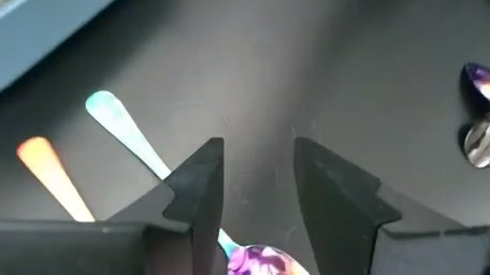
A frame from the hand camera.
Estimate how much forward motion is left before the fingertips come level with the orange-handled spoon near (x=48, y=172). Around 0.084 m
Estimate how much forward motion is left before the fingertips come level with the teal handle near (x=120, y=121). Around 0.122 m
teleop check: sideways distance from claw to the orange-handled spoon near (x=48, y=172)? Left 0.118 m
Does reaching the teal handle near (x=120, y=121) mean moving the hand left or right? Left
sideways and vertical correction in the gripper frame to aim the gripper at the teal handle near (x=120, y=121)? Left 0.083 m / down 0.047 m
